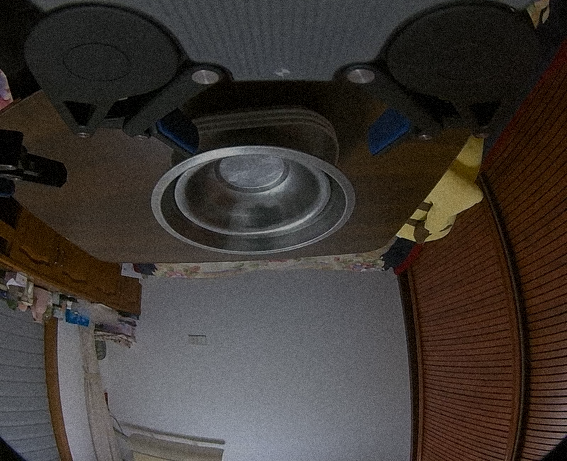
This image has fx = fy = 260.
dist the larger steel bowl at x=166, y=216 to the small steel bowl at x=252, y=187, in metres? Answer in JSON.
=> {"value_m": 0.09}
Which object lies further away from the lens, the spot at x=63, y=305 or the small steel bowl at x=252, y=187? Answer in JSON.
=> {"value": "spot at x=63, y=305"}
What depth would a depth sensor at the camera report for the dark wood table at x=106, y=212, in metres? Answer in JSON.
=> {"value_m": 0.35}
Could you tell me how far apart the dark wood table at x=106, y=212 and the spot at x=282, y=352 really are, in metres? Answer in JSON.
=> {"value_m": 2.05}
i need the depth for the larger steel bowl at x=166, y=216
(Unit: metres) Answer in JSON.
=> {"value_m": 0.23}
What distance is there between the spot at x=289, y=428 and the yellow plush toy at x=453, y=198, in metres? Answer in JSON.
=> {"value_m": 2.22}
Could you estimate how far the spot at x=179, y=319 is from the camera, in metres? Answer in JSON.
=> {"value_m": 2.14}
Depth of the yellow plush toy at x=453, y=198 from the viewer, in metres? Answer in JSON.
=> {"value_m": 0.48}
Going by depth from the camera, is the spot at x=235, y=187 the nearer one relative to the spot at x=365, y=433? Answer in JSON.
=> {"value": true}
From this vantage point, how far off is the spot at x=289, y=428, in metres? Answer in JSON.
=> {"value_m": 1.69}
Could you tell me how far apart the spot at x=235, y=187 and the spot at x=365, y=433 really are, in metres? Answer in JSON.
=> {"value_m": 2.49}
